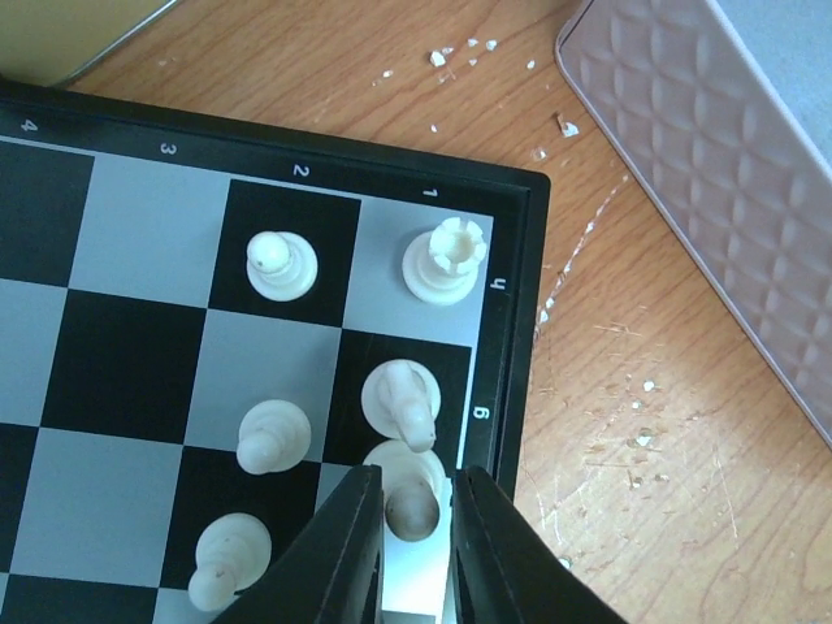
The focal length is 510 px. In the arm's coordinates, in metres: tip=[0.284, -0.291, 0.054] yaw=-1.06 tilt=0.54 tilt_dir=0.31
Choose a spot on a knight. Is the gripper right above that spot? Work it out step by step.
Knight: pixel (403, 401)
Where the gripper would land: (419, 499)
Gap right in the picture ≈ -0.004 m
Gap up in the picture ≈ 0.018 m
Picture right, in the arm's axes = (cos(yaw), sin(yaw)) = (cos(-1.06), sin(-1.06)) = (0.489, -0.872)
Picture up, in the arm's axes = (-sin(yaw), cos(yaw)) = (0.872, 0.489)
Move = gap right × picture right + gap up × picture up = -0.004 × (0.489, -0.872) + 0.018 × (0.872, 0.489) = (0.014, 0.012) m
Target = tip + move = (0.284, -0.291) + (0.014, 0.012) = (0.298, -0.279) m
Distance to move = √(0.014² + 0.012²) = 0.018 m
Lined up (within 0.02 m)? 0.018 < 0.02, so yes
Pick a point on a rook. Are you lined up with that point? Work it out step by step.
Rook: pixel (443, 260)
Where the gripper would land: (419, 499)
Gap right in the picture ≈ 0.004 m
Gap up in the picture ≈ 0.045 m
Picture right, in the arm's axes = (cos(yaw), sin(yaw)) = (cos(-1.06), sin(-1.06)) = (0.489, -0.872)
Picture up, in the arm's axes = (-sin(yaw), cos(yaw)) = (0.872, 0.489)
Move = gap right × picture right + gap up × picture up = 0.004 × (0.489, -0.872) + 0.045 × (0.872, 0.489) = (0.041, 0.019) m
Target = tip + move = (0.284, -0.291) + (0.041, 0.019) = (0.325, -0.272) m
Distance to move = √(0.041² + 0.019²) = 0.045 m
Lined up (within 0.02 m)? 0.045 ≥ 0.02, so no
